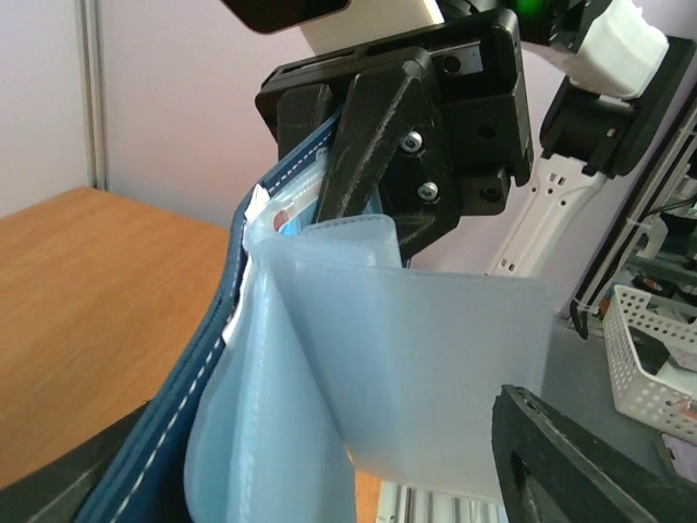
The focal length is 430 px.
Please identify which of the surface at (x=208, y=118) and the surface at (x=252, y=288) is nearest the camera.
the surface at (x=252, y=288)
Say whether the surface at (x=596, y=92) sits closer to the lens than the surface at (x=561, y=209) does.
yes
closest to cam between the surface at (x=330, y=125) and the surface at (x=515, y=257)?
the surface at (x=330, y=125)
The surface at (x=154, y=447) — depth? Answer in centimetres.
roughly 6.5 centimetres
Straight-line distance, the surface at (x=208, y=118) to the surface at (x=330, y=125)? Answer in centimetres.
roughly 73.5 centimetres
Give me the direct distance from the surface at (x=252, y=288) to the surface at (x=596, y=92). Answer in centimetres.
roughly 41.5 centimetres
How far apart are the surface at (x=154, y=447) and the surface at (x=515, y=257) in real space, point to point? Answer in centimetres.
roughly 46.4 centimetres
